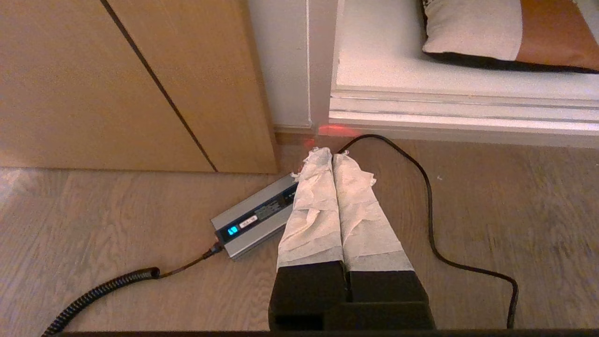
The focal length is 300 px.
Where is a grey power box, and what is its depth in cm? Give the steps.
Pixel: (254, 219)
Edge pixels: (249, 197), (272, 235)
Size in the image = √((272 - 249)² + (235 - 197)²) = 44 px
Actual size ≈ 10.4 cm
Distance = focal length · actual size / size in the image = 300 · 10.4 / 44 = 70.9 cm
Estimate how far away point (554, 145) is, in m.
0.804
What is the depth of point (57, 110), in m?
0.563
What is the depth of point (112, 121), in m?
0.592
